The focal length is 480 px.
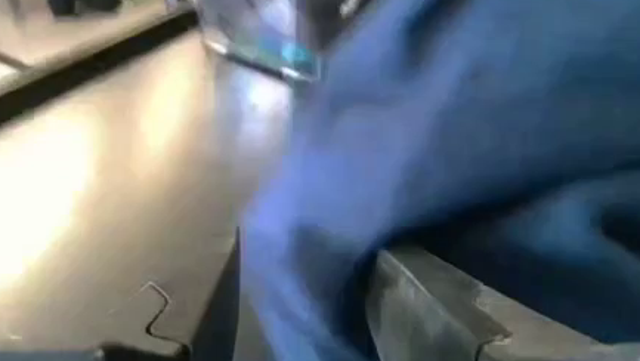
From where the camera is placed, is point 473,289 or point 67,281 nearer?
point 473,289

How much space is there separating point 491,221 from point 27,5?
13.034 ft

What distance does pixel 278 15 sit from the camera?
14.07 inches

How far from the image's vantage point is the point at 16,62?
2.467 m

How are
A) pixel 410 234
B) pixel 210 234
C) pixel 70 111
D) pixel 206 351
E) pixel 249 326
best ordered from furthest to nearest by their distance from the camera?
pixel 70 111, pixel 210 234, pixel 249 326, pixel 410 234, pixel 206 351

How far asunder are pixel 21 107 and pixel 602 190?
1.240 feet

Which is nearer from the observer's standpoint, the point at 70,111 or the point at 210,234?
the point at 210,234

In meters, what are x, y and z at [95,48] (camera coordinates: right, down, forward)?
(-0.200, -0.118, 0.402)

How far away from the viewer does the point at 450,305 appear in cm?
7.2

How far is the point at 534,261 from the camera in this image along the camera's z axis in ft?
0.366

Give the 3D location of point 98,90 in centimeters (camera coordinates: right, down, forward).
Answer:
(-17.9, -7.2, 36.7)

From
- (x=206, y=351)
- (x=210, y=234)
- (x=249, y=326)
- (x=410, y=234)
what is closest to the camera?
(x=206, y=351)

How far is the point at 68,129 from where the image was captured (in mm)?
322

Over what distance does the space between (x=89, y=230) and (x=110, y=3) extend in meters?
3.468

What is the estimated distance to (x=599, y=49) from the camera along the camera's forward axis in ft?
0.361

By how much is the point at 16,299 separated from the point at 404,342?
0.197 meters

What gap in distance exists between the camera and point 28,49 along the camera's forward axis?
8.513ft

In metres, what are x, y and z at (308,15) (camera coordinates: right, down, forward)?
(-0.009, -0.121, 0.350)

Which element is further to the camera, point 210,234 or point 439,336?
point 210,234

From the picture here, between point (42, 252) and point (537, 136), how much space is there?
228 millimetres

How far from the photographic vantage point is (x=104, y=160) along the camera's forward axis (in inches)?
11.54

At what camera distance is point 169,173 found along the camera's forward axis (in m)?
0.283

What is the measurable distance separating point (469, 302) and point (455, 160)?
4.0 cm
